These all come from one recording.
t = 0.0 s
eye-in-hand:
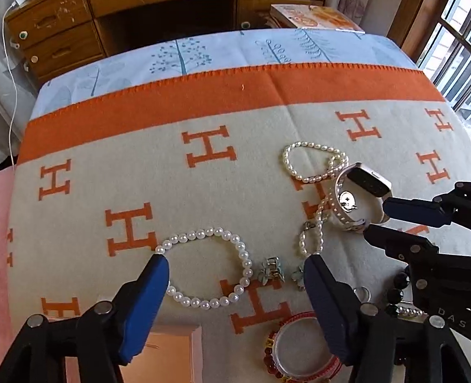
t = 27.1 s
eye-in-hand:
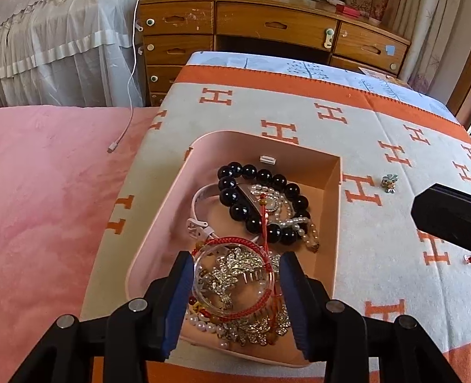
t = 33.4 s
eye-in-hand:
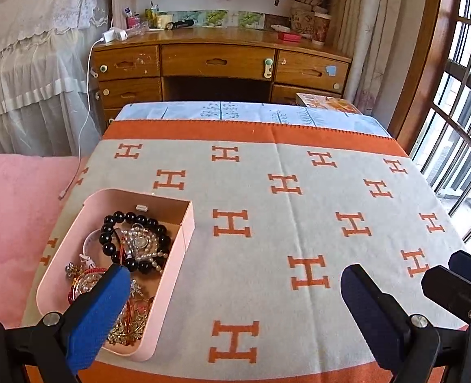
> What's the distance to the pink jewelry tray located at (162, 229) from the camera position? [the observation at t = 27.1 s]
Its depth is about 0.176 m.
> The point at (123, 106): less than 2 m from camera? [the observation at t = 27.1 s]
Yes
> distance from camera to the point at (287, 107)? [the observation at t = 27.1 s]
It's 0.346 m away.
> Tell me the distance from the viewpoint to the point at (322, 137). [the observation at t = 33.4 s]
Estimated at 0.487 m.
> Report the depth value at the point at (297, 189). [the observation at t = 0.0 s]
0.221 m, roughly.
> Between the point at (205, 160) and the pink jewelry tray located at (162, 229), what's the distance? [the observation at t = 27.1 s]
Roughly 0.082 m in a straight line.
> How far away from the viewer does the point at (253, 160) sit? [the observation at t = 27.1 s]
I'd say 0.242 m.
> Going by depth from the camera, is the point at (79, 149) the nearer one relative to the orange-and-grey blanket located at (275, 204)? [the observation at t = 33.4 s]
No
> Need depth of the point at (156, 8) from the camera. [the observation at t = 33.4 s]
Roughly 1.139 m.
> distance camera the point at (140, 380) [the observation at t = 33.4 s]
I'd say 0.173 m.
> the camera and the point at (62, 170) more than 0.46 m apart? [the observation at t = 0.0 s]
No
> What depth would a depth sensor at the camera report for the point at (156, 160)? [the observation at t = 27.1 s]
I'd estimate 0.266 m.
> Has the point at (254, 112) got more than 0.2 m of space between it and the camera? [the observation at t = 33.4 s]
Yes
